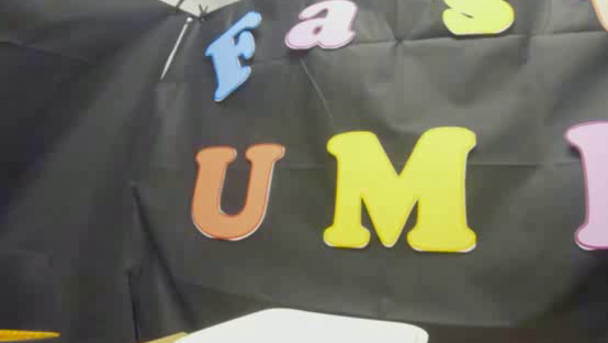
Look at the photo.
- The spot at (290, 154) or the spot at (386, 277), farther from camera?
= spot at (290, 154)
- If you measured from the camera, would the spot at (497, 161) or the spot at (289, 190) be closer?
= spot at (497, 161)
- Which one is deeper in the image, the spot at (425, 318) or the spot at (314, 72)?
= spot at (314, 72)
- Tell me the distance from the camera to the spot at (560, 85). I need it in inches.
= 23.5
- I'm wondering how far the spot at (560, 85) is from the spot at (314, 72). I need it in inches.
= 25.4
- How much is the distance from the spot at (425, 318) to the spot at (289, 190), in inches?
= 18.8
